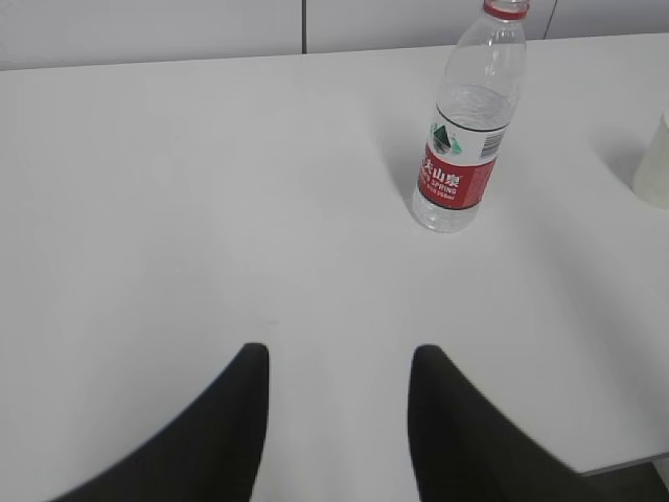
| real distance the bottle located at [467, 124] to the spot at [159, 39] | 47.1 centimeters |
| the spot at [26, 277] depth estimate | 42.8 centimeters |
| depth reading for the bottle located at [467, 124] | 39.4 centimeters |
